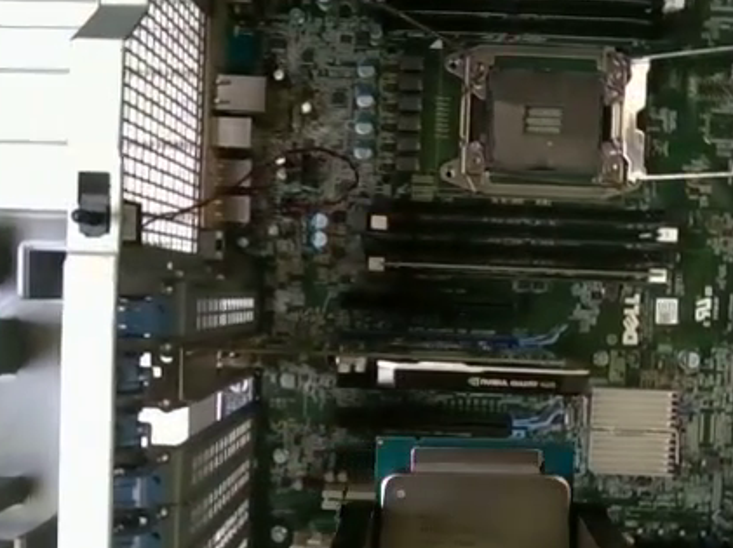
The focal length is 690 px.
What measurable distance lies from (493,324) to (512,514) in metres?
0.209

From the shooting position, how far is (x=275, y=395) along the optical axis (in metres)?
0.364

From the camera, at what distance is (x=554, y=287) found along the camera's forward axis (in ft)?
1.155

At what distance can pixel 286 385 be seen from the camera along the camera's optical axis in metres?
0.362

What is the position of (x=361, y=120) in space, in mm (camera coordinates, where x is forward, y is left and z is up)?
(362, 2, 79)

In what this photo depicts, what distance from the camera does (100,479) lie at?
21.6 centimetres

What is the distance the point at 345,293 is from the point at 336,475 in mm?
94

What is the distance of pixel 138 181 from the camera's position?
10.12 inches

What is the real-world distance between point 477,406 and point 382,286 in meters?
0.080

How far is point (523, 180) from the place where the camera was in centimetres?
35.3

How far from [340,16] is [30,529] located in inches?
12.36

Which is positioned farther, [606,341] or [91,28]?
[606,341]

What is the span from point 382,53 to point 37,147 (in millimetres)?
200

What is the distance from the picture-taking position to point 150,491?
0.248 m

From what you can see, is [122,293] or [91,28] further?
[122,293]

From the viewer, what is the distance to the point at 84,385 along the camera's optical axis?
216mm

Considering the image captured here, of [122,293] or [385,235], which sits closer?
[122,293]

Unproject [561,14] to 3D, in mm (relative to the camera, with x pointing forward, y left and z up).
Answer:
(354, -100, 133)

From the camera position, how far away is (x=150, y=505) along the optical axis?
0.248m

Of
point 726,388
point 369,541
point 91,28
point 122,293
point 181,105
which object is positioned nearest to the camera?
point 369,541

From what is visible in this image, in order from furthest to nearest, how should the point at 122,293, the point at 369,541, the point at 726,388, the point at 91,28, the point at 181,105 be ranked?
the point at 726,388 > the point at 181,105 > the point at 122,293 > the point at 91,28 > the point at 369,541

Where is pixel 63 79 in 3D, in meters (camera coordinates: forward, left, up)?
(0.401, 0.167, 0.108)

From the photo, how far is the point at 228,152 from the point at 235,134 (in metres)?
0.012
